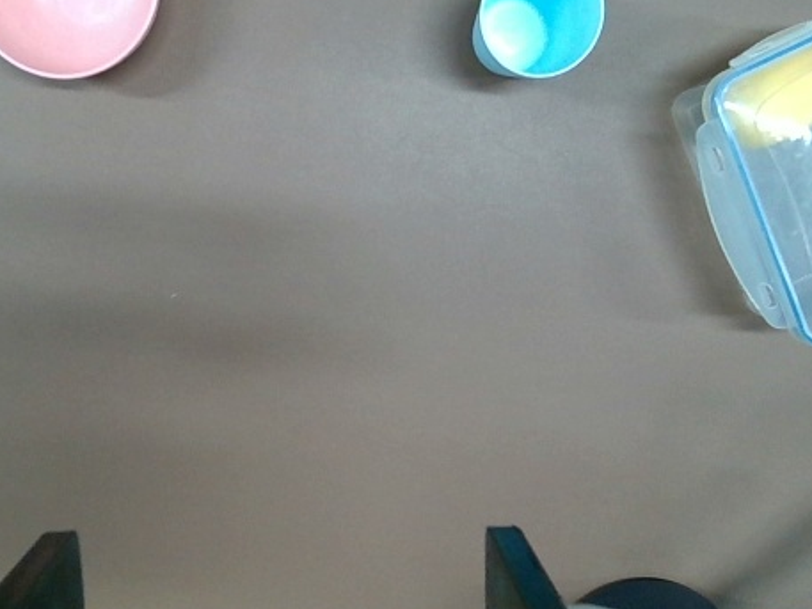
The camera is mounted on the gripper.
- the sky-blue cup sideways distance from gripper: Right by 16.3 cm
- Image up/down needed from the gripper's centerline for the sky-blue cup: Up
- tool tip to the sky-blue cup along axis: 35.6 cm
